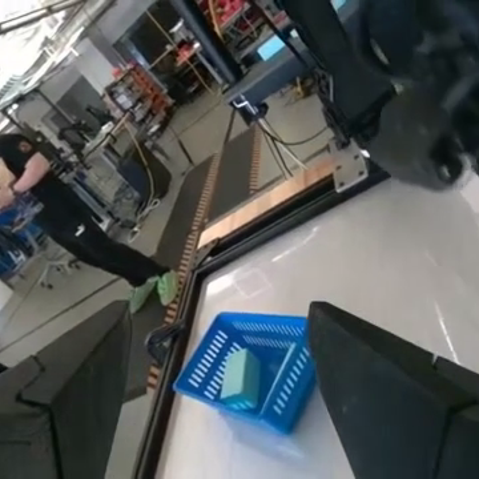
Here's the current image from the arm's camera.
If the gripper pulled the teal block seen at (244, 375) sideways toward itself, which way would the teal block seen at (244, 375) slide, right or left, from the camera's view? Left.
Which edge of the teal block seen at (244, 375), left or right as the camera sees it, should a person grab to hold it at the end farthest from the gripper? Right.
